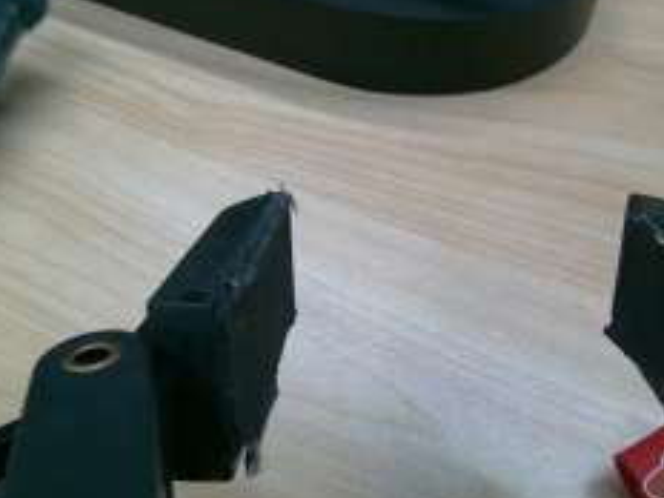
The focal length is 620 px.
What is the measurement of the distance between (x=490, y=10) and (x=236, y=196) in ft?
0.42

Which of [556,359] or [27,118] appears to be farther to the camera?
[27,118]

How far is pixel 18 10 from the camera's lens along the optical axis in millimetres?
187

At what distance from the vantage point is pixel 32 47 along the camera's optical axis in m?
0.22

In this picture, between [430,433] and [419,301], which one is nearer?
[430,433]

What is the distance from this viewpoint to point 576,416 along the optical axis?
0.452 ft

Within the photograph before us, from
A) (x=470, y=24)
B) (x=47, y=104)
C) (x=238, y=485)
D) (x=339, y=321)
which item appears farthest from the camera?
(x=47, y=104)

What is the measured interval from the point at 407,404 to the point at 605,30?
0.564ft

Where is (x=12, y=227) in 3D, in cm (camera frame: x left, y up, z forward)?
(8.3, 0.6, 17.5)

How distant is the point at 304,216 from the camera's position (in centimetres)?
17.5

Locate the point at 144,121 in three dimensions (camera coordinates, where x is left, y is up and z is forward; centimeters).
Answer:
(5.7, 4.0, 19.8)

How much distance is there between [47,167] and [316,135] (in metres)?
0.08

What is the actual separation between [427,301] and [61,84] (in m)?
0.14

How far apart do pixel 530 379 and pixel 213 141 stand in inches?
4.52

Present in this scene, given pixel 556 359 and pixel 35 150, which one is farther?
pixel 35 150

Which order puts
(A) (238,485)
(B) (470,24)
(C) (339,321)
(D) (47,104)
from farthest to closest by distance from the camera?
(D) (47,104)
(B) (470,24)
(C) (339,321)
(A) (238,485)

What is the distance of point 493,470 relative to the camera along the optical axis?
0.432ft

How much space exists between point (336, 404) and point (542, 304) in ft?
0.19

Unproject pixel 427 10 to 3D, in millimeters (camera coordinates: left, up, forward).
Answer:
(-37, 91, 230)

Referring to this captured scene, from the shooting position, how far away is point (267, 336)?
89 millimetres

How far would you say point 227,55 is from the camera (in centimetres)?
21.7

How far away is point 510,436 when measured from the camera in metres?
0.14

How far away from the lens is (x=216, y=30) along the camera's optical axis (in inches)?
8.46
